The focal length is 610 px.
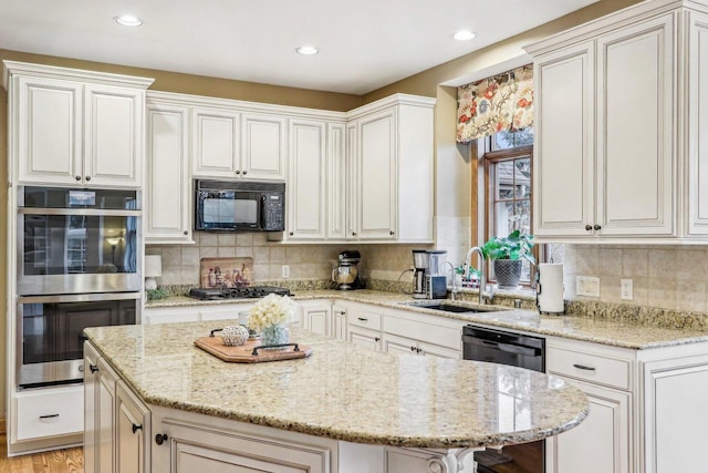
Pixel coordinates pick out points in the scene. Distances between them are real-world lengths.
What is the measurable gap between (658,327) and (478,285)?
4.90 feet

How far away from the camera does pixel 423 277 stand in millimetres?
4473

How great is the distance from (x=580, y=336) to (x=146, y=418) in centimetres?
188

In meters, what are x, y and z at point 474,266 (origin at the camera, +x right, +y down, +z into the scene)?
(0.92, 0.23, 4.63)

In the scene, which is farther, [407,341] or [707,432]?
[407,341]

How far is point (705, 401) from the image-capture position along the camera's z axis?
2672 millimetres

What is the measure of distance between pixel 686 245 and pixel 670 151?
1.70ft

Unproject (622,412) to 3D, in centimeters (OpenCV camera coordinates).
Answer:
(112, 74, 254)

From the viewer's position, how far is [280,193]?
488 cm

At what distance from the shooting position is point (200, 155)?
15.0 feet

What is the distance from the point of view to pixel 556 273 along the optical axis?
3396mm

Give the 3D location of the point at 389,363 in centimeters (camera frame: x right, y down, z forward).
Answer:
(13, 45, 216)

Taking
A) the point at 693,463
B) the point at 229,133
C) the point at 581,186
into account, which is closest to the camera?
the point at 693,463

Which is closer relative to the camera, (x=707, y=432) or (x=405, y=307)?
(x=707, y=432)

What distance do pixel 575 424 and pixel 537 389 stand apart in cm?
27

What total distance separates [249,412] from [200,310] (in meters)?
2.87

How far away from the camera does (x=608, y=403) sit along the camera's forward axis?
2.60 meters

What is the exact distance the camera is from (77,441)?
158 inches

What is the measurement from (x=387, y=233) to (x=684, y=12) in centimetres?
252

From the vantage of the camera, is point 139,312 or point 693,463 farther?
point 139,312

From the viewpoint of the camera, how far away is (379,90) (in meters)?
5.36

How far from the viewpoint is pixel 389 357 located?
89.7 inches

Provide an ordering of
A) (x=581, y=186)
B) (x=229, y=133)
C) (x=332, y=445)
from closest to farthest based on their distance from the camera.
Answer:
1. (x=332, y=445)
2. (x=581, y=186)
3. (x=229, y=133)
